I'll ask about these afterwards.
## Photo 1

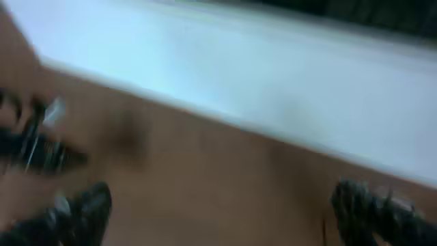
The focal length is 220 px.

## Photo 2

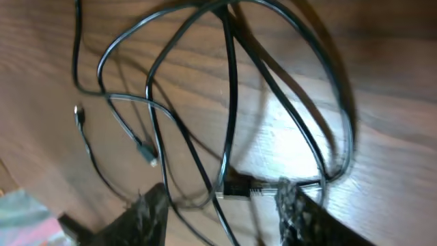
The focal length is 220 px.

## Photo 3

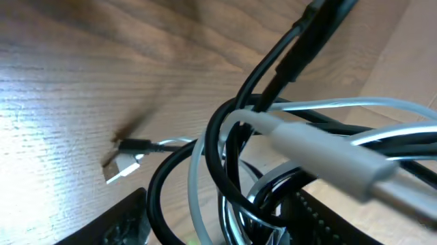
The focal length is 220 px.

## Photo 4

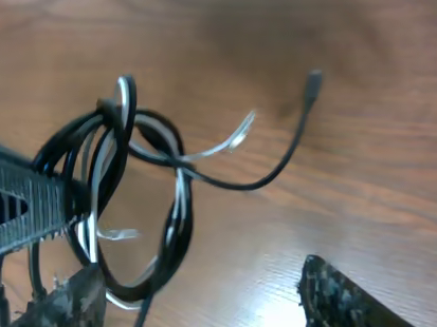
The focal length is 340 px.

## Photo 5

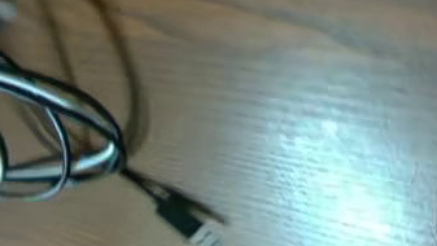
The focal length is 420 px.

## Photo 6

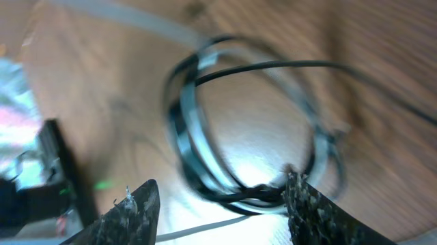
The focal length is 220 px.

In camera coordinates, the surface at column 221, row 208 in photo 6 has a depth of 27.1 cm.
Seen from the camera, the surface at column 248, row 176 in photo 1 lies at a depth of 66.4 cm.
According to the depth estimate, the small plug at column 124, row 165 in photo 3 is 16.8 cm from the camera.
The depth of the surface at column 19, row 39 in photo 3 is 10.0 cm.
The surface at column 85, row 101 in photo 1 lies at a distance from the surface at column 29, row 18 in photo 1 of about 34.8 cm.
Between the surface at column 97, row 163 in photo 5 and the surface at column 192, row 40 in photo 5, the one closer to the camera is the surface at column 192, row 40 in photo 5.
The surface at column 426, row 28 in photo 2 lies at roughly 8.6 cm from the camera.
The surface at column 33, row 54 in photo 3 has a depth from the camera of 10.6 cm.
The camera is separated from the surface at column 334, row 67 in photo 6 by 22.1 cm.
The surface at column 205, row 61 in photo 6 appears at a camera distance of 30.8 cm.
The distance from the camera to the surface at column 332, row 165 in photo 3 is 5.7 cm.
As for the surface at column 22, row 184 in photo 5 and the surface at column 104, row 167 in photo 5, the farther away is the surface at column 22, row 184 in photo 5.
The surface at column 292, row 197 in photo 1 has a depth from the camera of 62.6 cm.
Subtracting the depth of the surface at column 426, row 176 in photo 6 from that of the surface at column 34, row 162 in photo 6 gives 29.7 cm.
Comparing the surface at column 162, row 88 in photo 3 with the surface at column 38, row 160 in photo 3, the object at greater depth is the surface at column 162, row 88 in photo 3.
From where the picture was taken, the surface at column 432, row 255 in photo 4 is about 28.0 cm away.
